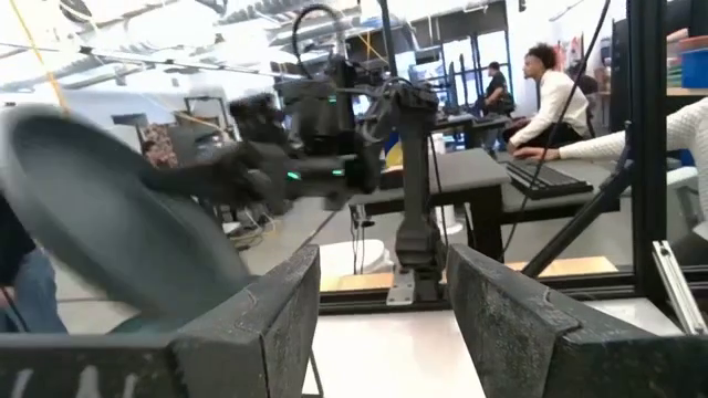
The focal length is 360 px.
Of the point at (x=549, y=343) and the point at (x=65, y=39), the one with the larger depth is the point at (x=65, y=39).
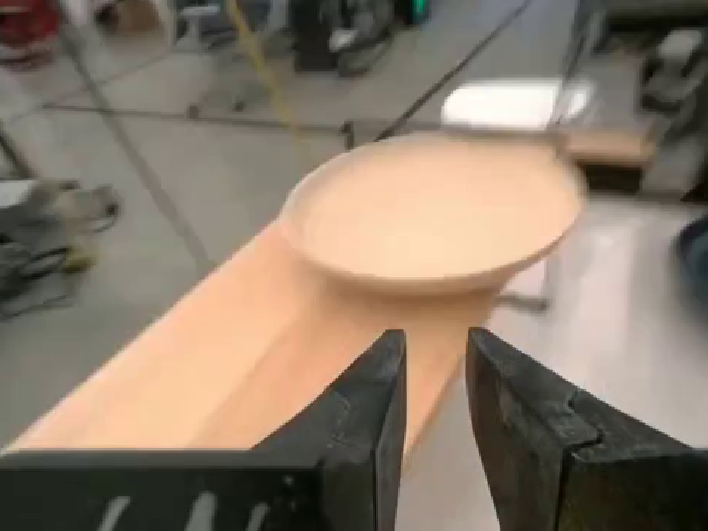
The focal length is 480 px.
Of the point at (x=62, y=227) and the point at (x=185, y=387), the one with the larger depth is the point at (x=62, y=227).
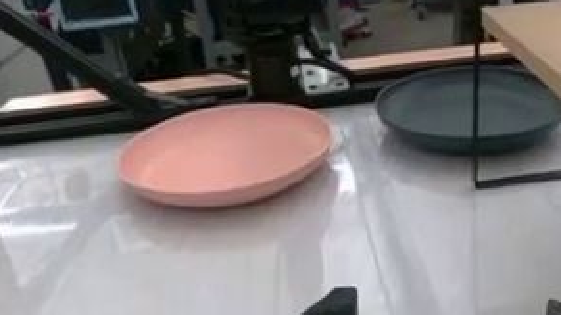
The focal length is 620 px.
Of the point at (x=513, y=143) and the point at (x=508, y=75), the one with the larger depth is the point at (x=508, y=75).
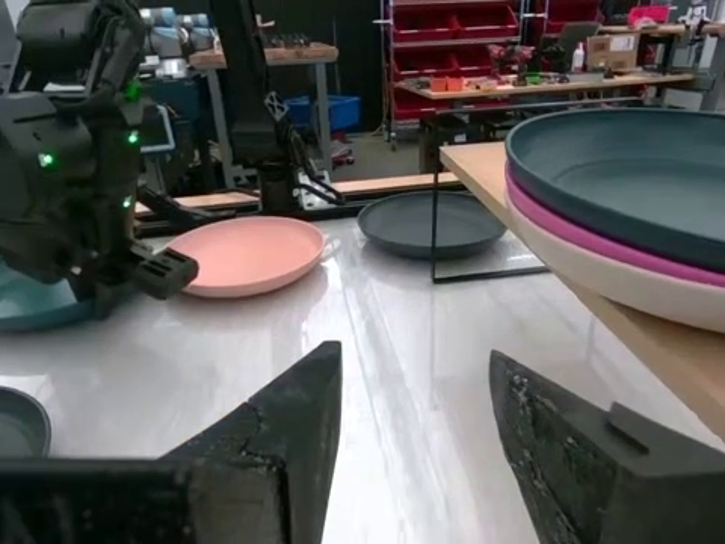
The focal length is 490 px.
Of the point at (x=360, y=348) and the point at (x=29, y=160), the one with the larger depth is the point at (x=360, y=348).
